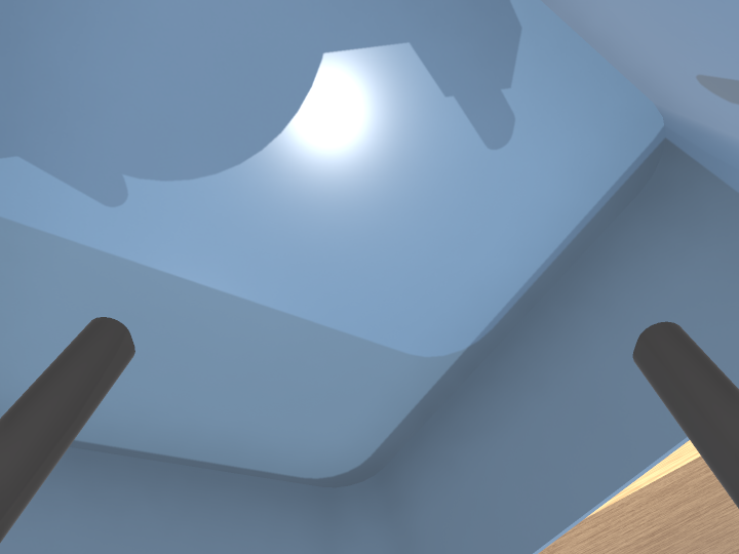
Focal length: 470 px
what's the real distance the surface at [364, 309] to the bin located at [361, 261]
2.2 centimetres

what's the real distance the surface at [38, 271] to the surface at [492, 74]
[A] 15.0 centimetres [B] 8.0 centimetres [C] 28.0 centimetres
[A] 15.0 centimetres

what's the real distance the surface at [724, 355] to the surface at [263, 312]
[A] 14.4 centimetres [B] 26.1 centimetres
[A] 14.4 centimetres

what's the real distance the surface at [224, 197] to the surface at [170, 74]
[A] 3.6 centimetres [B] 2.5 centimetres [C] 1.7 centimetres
[A] 3.6 centimetres

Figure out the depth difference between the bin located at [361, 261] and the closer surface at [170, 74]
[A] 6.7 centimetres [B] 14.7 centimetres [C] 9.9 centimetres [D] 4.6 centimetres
[D] 4.6 centimetres

